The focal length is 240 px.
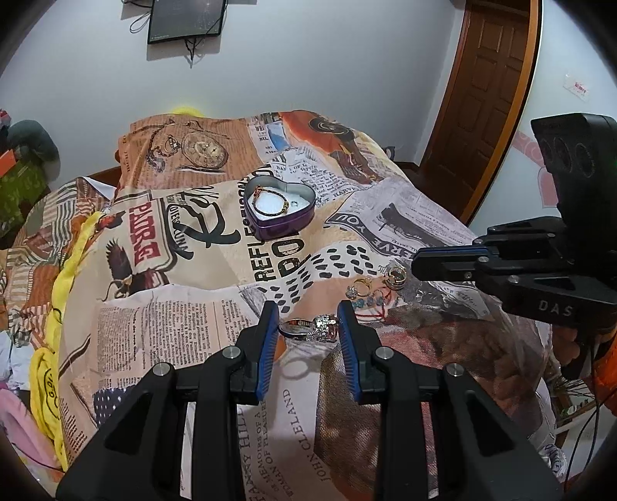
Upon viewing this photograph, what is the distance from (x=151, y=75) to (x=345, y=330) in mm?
1465

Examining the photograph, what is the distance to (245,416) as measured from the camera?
13.9 centimetres

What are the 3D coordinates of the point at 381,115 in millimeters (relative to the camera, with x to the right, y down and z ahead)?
(575, -1060, 1617)

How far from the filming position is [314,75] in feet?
3.985

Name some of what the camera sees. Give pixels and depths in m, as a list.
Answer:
- bed (161, 308): 0.192 m

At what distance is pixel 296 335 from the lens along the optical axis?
0.456ft

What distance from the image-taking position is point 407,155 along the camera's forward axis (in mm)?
2054

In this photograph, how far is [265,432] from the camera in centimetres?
12.3

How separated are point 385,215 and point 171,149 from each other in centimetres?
48.8

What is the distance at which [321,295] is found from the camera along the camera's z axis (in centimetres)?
20.6

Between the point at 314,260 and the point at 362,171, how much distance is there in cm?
40.4

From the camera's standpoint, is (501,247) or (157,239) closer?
(501,247)

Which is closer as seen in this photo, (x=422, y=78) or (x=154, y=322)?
(x=154, y=322)

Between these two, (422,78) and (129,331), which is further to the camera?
(422,78)

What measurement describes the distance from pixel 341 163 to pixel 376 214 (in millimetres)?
274

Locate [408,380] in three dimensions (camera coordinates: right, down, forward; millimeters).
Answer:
(32, 42, 62)

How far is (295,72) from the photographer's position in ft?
3.787

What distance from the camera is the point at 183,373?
0.066 meters
